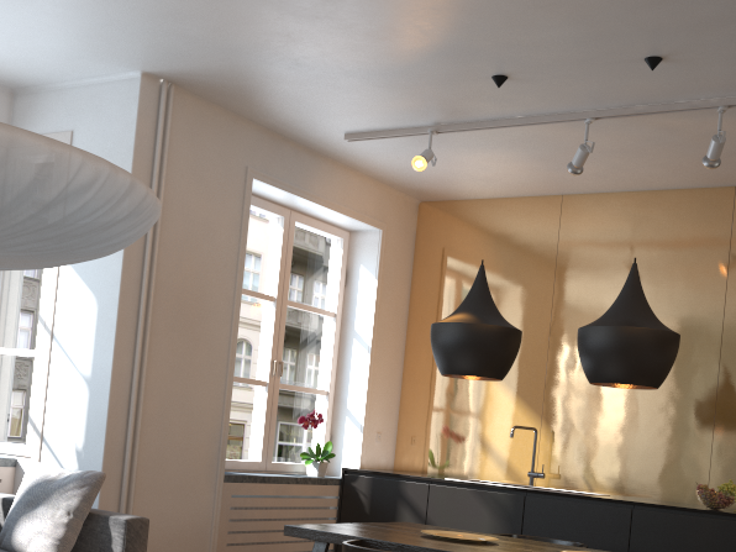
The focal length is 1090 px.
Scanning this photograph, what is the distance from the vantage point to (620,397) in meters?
6.87

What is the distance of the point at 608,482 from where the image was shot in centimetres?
681

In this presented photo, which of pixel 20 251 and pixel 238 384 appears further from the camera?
pixel 238 384

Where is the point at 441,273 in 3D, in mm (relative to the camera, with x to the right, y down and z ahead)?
(505, -10, 7686)

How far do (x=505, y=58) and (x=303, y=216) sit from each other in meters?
2.42

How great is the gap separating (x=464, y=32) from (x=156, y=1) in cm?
127

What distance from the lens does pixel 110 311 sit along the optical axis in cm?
535

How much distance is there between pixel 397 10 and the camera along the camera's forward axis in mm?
4506

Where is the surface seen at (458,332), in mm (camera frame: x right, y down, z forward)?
(396, 252, 4836)

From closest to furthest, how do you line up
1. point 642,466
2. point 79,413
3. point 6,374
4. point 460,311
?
1. point 460,311
2. point 79,413
3. point 642,466
4. point 6,374

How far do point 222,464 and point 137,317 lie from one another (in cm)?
106

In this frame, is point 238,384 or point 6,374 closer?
point 6,374

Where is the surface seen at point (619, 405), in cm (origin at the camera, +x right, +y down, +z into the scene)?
(156, 81, 687)

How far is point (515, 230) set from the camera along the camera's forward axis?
7451mm

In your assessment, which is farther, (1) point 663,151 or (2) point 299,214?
(2) point 299,214

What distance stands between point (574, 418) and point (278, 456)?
4621 centimetres

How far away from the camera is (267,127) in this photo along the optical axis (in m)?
6.31

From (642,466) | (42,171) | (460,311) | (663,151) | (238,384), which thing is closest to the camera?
(42,171)

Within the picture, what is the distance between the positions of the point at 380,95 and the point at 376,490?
2.57 m

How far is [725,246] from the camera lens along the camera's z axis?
672 centimetres

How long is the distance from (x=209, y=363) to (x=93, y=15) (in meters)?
1.97

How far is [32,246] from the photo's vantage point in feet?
8.44

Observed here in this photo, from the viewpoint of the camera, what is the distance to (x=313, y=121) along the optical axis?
612 centimetres
